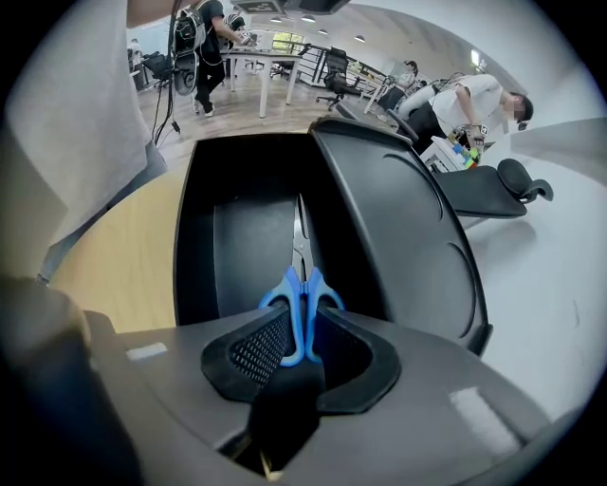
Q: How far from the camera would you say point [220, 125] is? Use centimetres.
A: 132.6 centimetres
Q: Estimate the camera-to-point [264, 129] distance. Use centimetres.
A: 143.1 centimetres
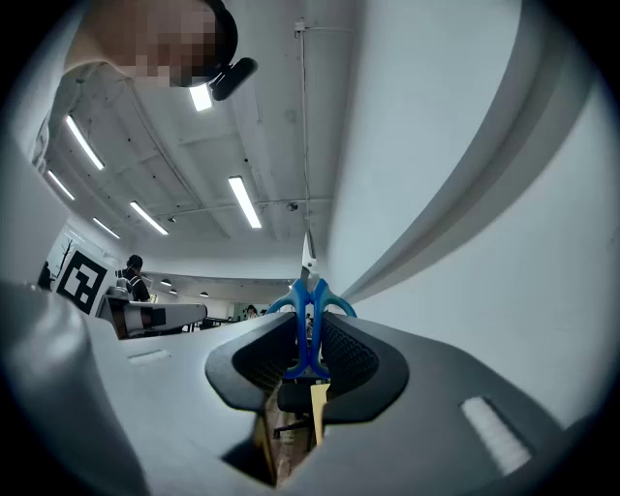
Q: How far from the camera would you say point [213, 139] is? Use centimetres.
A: 168.7 centimetres
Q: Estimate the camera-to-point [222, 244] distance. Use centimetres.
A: 378.5 centimetres
